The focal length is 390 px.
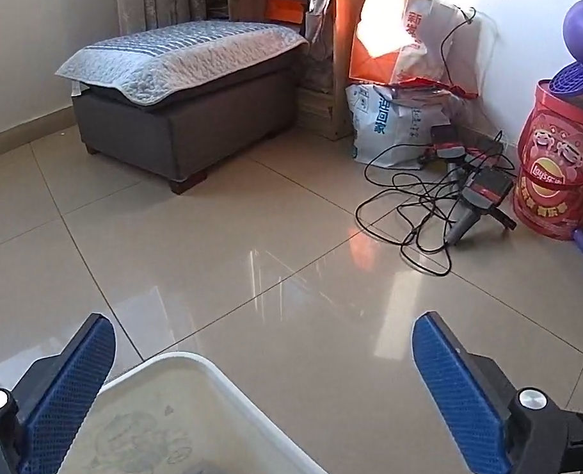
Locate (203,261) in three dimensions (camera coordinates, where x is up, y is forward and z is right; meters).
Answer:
(-0.052, 0.826, -0.185)

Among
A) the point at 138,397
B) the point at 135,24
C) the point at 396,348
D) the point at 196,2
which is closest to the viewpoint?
the point at 138,397

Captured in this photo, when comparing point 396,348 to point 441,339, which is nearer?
point 441,339

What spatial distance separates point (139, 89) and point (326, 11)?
59.3 cm

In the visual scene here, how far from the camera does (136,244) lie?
2.856 ft

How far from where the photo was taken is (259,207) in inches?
38.52

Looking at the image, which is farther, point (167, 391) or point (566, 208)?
point (566, 208)

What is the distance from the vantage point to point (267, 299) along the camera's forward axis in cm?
74.2

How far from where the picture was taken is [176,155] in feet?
3.15

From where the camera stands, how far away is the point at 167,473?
41.2cm

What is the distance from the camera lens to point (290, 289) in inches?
29.98

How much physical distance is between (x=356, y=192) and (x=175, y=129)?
0.49 m

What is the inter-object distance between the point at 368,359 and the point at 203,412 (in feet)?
1.12

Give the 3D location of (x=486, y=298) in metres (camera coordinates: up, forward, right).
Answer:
(-0.128, 0.721, 0.393)

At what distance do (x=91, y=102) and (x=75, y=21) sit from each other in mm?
634

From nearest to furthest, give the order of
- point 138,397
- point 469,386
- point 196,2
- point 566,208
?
point 469,386 < point 138,397 < point 566,208 < point 196,2

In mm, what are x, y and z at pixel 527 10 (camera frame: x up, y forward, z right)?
(614, 826, 677)

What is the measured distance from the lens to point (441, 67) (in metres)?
1.01

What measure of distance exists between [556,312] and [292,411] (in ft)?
1.85

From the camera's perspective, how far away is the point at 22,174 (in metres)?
1.17

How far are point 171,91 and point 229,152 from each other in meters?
0.32

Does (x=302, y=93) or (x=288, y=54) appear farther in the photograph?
(x=302, y=93)

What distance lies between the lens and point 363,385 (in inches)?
23.36
